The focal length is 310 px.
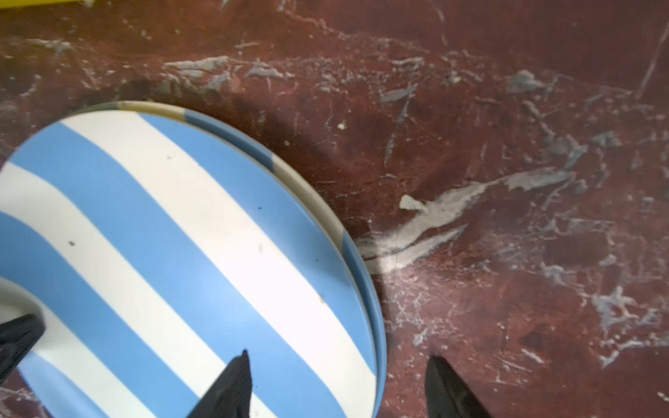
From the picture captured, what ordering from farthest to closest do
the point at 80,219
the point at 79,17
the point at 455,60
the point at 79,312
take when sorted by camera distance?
1. the point at 79,312
2. the point at 80,219
3. the point at 79,17
4. the point at 455,60

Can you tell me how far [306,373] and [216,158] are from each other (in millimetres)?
97

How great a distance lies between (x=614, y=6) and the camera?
0.304ft

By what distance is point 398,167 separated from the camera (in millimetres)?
121

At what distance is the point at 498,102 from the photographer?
10.7 cm

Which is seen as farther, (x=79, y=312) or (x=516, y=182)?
(x=79, y=312)

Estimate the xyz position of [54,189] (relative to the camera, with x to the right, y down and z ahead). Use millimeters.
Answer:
(-127, -9, 143)

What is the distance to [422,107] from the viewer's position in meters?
0.112

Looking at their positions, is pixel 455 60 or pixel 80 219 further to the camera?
pixel 80 219

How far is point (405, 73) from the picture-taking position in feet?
0.361

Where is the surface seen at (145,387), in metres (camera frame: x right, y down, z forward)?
(-0.103, 0.091, 0.176)

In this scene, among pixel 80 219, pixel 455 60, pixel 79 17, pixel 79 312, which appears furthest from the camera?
pixel 79 312

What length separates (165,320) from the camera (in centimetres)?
15.8

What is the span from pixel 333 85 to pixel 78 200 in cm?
12.5

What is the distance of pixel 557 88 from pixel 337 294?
104mm

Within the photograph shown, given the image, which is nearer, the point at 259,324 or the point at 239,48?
the point at 239,48

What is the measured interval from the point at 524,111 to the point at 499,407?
0.400 feet

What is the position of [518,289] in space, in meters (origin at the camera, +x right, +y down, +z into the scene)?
(0.073, 0.030, 0.127)

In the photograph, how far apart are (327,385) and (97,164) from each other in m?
0.134

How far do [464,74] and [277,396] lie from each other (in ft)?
0.511

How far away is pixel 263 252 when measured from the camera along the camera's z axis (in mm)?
133

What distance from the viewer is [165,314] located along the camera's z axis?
0.514 ft

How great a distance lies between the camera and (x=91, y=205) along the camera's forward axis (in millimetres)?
142
